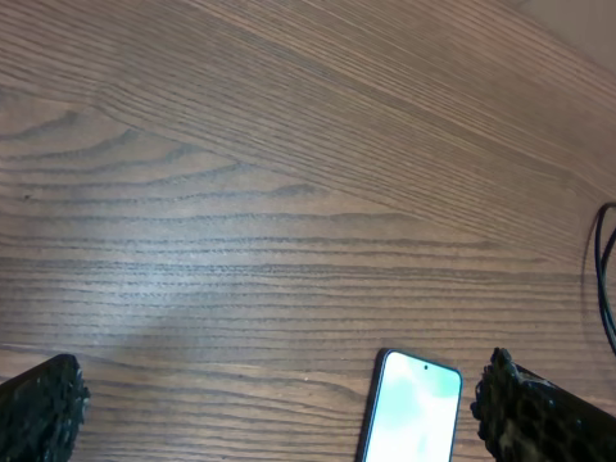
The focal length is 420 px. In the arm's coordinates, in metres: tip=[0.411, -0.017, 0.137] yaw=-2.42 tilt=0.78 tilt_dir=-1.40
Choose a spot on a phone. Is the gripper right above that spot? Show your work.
Phone: at (410, 421)
Where the gripper would land: (160, 338)
Error right in the image ≈ 0.166 m
Error up in the image ≈ -0.057 m
Image right, in the arm's axes = (cos(yaw), sin(yaw)) = (cos(-2.42), sin(-2.42)) = (-0.751, -0.661)
Image up, in the arm's axes = (-sin(yaw), cos(yaw)) = (0.661, -0.751)
Move = error right * image right + error up * image up = 0.166 * (-0.751, -0.661) + (-0.057) * (0.661, -0.751) = (-0.162, -0.067) m
Goal = tip + move = (0.411, -0.017) + (-0.162, -0.067) = (0.249, -0.084) m
Length of the move = sqrt((-0.162)^2 + (-0.067)^2) = 0.175 m
Lined up (within 0.02 m)? 0.175 >= 0.02, so no
